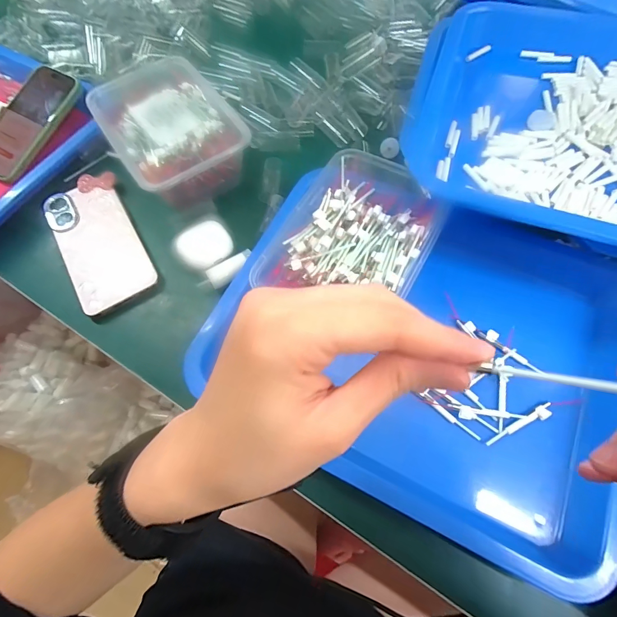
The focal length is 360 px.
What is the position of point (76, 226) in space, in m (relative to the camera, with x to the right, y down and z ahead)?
(-0.244, -0.086, 0.373)

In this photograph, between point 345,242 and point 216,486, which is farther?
point 345,242

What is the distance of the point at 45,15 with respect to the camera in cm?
51.0

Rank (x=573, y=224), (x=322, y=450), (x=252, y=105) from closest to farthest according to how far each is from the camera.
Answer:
(x=322, y=450) < (x=573, y=224) < (x=252, y=105)

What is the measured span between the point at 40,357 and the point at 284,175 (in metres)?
0.63

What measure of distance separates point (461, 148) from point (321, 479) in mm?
306

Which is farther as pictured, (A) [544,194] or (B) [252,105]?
(B) [252,105]

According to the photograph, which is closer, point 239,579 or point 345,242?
point 345,242

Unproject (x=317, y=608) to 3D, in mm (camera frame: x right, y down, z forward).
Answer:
(9, 320, 379)

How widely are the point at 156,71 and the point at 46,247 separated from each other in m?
0.26

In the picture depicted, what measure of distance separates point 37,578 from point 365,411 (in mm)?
211

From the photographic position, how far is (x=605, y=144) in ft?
0.99

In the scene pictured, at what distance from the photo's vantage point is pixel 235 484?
129mm

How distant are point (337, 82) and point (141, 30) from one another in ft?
0.96

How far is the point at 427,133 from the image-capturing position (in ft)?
1.03

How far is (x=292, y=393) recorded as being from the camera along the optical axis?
0.12 meters

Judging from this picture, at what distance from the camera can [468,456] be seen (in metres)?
0.28

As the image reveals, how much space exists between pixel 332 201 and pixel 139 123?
0.23 meters

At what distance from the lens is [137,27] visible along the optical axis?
49.9 cm

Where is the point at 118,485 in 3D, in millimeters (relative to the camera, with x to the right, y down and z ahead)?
(-81, 76, 152)

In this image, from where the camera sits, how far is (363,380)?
13.0 centimetres

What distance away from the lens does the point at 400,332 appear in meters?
0.12

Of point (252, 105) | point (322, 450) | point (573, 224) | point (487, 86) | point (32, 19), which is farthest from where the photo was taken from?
point (32, 19)
